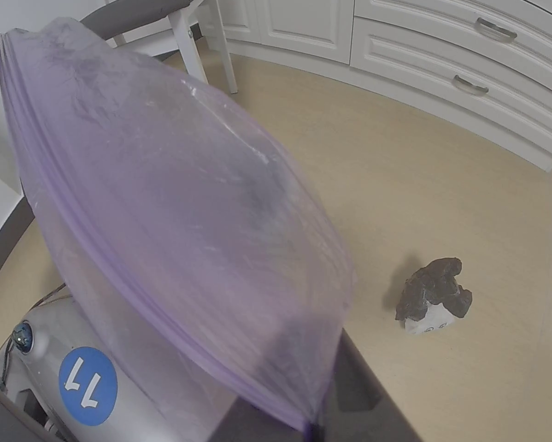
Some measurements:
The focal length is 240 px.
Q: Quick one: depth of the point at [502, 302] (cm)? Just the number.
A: 38.2
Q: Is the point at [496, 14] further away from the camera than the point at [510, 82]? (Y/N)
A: N
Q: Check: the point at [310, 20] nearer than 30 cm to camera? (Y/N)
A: N
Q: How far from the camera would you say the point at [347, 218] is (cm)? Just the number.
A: 53.9
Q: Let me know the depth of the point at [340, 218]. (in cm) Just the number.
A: 54.1
